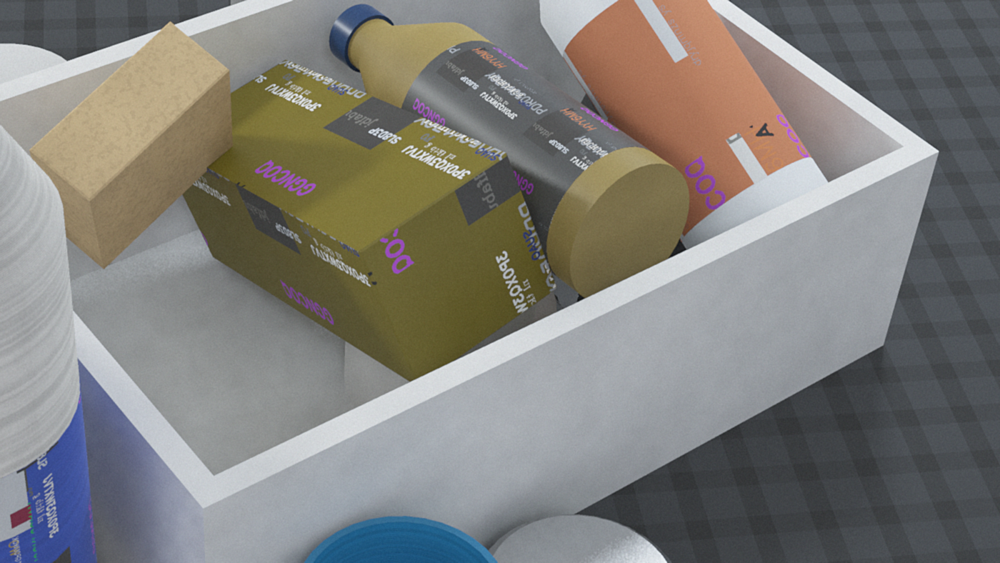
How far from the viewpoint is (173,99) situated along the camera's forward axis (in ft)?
2.608

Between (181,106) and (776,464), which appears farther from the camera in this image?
(776,464)

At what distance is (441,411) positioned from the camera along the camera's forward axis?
0.739 meters

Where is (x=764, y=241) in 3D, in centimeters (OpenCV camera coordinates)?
(11.1, -1.7, 81.8)

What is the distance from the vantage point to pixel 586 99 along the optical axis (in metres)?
0.940

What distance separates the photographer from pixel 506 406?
0.766 meters

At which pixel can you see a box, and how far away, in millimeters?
(138, 143), 786 millimeters

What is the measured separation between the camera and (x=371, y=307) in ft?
2.562

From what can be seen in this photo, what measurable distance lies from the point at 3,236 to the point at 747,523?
390 millimetres

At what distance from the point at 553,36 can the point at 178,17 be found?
0.991ft

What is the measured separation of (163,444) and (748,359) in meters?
0.288

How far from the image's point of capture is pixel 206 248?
0.958 metres

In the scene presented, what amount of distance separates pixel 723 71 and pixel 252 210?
0.216 metres

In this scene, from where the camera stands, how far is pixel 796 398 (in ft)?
3.006

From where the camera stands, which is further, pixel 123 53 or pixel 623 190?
pixel 123 53

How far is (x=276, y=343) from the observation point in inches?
35.93

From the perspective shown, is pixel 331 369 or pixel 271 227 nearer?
pixel 271 227

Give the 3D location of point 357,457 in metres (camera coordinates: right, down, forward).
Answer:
(-0.053, 0.065, 0.722)
